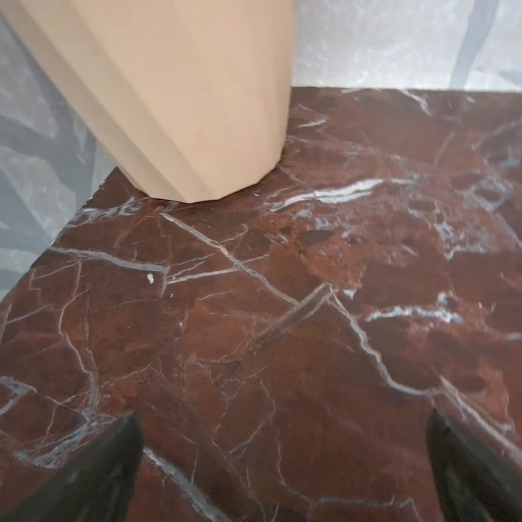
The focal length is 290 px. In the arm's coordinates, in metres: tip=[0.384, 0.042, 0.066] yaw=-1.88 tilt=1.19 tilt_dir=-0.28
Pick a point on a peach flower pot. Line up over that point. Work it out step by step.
Peach flower pot: pixel (184, 90)
Where the gripper would land: (290, 458)
Error right in the picture ≈ -0.055 m
Error up in the picture ≈ 0.157 m
Picture right, in the arm's axes = (cos(yaw), sin(yaw)) = (cos(-1.88), sin(-1.88)) = (-0.304, -0.953)
Picture up, in the arm's axes = (-sin(yaw), cos(yaw)) = (0.953, -0.304)
Move = error right · picture right + error up · picture up = -0.055 · (-0.304, -0.953) + 0.157 · (0.953, -0.304) = (0.166, 0.005) m
Target = tip + move = (0.384, 0.042) + (0.166, 0.005) = (0.550, 0.047) m
Distance to move = √(0.166² + 0.005²) = 0.166 m
Lined up already (within 0.02 m)? 0.166 ≥ 0.02, so no
